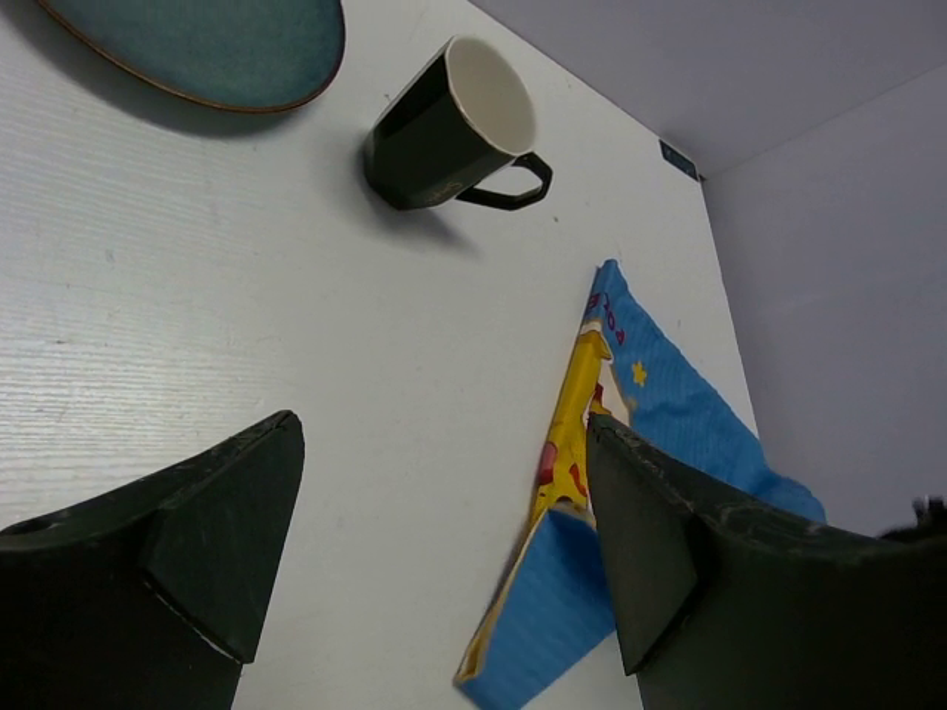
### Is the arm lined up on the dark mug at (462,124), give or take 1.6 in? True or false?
False

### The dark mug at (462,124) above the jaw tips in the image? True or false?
True

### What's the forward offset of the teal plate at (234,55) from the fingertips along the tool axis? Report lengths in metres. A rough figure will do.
Roughly 0.29 m

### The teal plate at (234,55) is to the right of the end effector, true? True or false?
False

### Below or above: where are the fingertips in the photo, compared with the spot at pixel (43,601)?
Above

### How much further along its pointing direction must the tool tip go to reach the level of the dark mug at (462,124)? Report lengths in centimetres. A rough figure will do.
Roughly 24 cm

